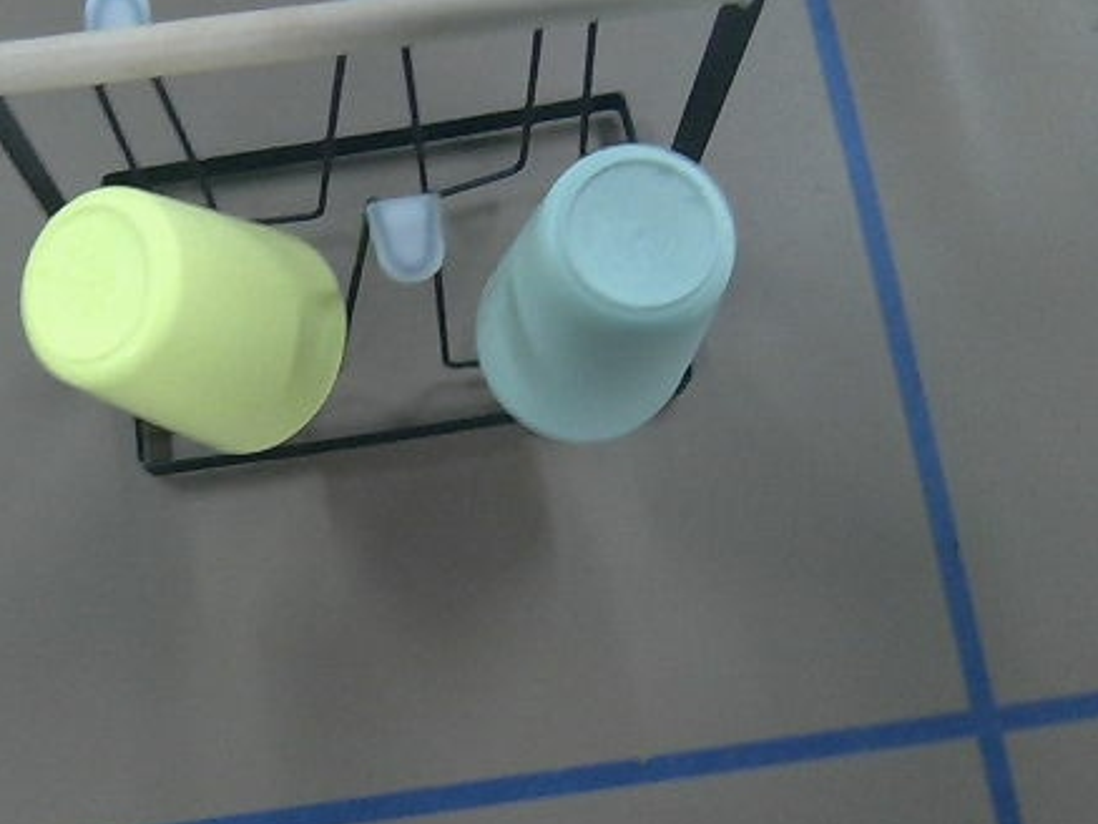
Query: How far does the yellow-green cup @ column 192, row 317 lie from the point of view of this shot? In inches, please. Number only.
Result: 12.9
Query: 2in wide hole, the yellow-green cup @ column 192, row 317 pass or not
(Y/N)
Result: N
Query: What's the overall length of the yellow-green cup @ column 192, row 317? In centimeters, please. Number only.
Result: 10.3
